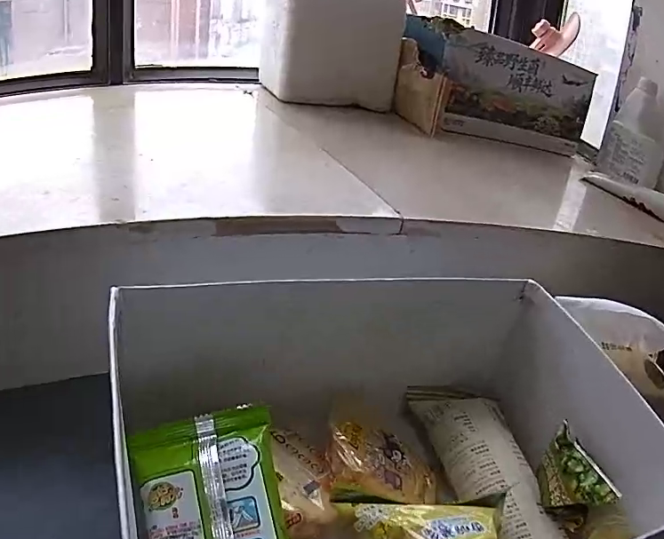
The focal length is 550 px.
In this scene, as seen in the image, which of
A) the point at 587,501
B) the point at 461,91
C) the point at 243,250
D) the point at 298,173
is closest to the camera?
the point at 587,501

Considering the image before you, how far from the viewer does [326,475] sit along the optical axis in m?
0.29

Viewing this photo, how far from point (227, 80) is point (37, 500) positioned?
0.73 metres

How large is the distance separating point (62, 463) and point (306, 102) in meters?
0.57

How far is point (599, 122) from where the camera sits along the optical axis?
2.792 feet

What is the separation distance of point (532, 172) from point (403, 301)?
1.339 ft

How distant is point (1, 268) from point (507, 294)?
1.122ft

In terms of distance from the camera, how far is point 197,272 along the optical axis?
0.36 metres

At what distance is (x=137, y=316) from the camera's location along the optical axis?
0.29 meters

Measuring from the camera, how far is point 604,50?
2.717 feet

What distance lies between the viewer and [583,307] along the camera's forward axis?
367mm

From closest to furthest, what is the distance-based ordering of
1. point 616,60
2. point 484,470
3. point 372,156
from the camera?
point 484,470 < point 372,156 < point 616,60

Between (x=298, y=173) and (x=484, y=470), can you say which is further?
(x=298, y=173)

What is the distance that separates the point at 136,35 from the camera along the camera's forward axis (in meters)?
0.78

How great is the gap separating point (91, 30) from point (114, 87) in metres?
0.11

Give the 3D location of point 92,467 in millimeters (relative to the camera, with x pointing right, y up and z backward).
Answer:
(-151, -122, -303)

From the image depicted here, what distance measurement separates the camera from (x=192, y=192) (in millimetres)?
389

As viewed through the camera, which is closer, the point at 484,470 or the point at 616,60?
the point at 484,470

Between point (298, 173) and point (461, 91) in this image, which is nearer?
point (298, 173)

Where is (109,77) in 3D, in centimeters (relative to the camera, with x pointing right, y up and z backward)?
(-32.0, 31.6, -76.8)

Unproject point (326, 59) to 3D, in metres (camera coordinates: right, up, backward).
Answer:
(0.005, 0.286, -0.707)

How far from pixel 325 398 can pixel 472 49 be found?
1.806ft

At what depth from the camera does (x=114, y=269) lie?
1.114 ft
